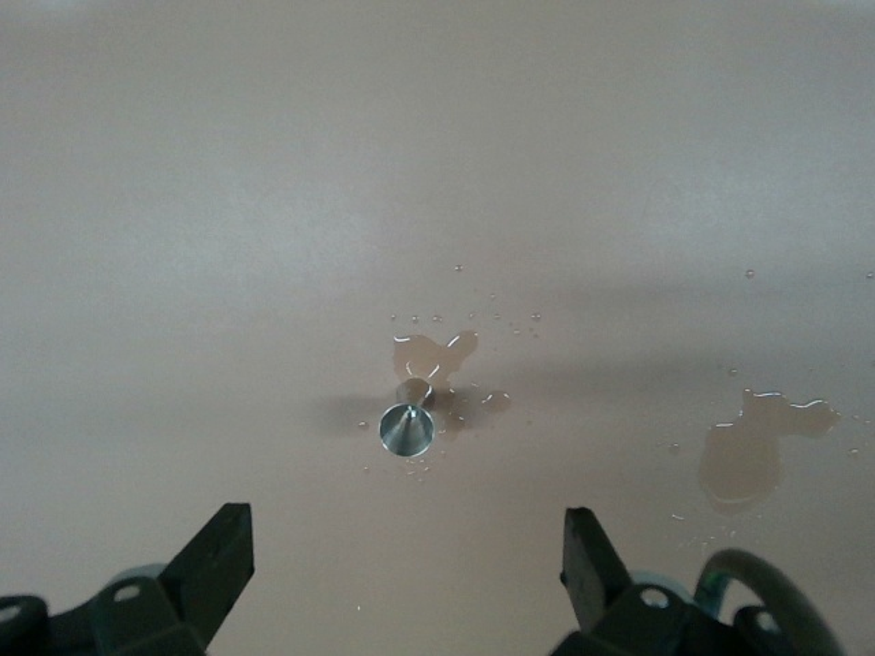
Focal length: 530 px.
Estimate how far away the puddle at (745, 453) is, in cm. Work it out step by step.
Actual size ≈ 13.5 cm
Edge pixels: (707, 495), (792, 403)
Apparent size = √((792 − 707)² + (495 − 403)²) = 125 px
Depth = focal length × actual size / apparent size = 530 × 13.5 / 125 = 57.2 cm
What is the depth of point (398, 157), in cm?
53.7
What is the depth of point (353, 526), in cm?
59.2
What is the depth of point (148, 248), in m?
0.555
